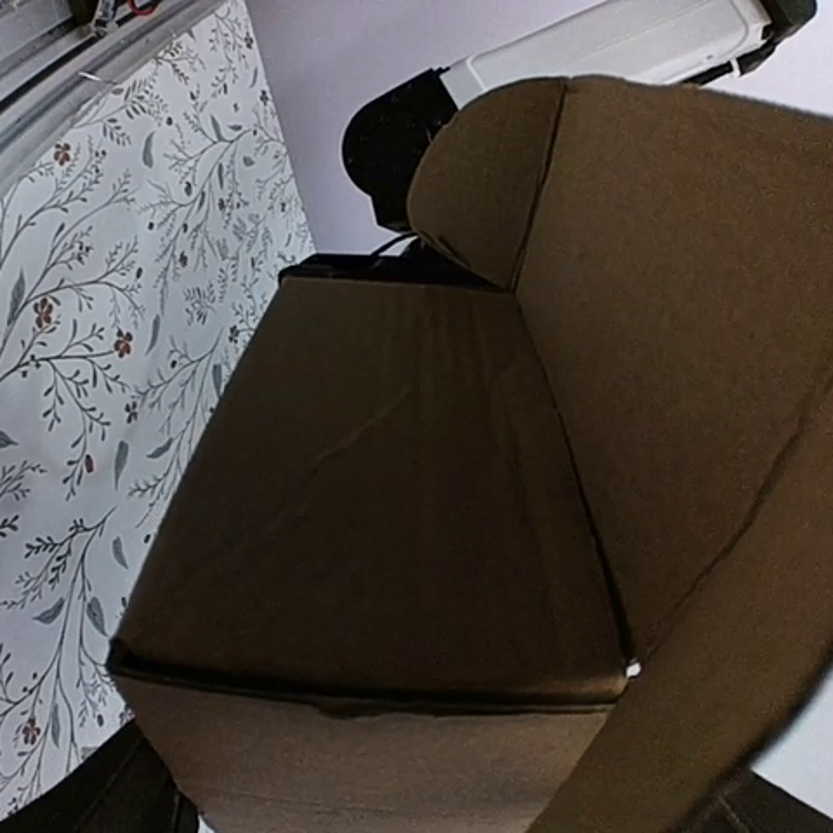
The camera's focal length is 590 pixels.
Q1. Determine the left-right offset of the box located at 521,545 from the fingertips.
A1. right: 14 mm

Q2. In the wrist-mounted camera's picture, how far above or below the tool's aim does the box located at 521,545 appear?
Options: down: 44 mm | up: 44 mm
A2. up: 44 mm

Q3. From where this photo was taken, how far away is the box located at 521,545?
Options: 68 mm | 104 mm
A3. 68 mm

